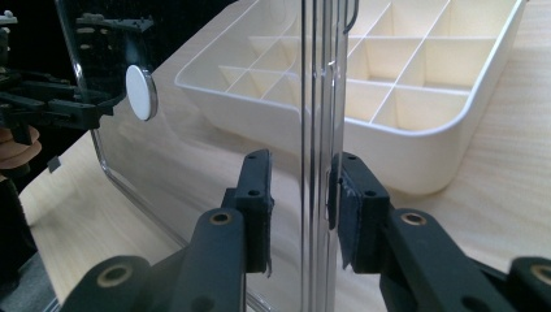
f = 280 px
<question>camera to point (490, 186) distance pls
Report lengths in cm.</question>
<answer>19.2 cm.</answer>
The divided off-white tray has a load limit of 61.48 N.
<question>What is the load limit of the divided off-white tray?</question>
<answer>61.48 N</answer>
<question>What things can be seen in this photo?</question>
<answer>Gripper jaws, clear panels, white round knob, divided tray, table, part of a hand</answer>
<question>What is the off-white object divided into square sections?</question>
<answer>A compartment organizer</answer>
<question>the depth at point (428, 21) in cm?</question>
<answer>28.4 cm.</answer>
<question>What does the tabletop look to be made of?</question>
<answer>Light-coloured wood</answer>
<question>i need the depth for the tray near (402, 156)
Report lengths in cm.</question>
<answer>17.2 cm.</answer>
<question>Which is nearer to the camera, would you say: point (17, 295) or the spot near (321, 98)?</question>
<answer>The spot near (321, 98).</answer>
